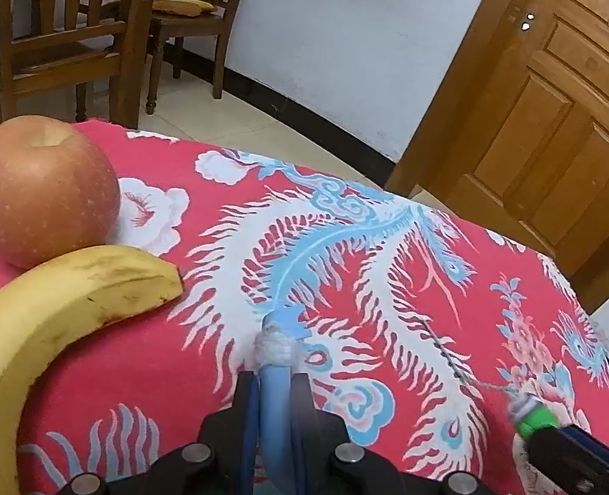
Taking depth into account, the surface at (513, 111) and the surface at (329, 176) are one hundred thirty-three centimetres apart.
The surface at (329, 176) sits twenty-eight centimetres from the camera.
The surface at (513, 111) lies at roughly one hundred twenty-one centimetres from the camera.
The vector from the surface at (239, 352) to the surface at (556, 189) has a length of one hundred fifty-one centimetres.
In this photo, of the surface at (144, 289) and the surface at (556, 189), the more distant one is the surface at (556, 189).
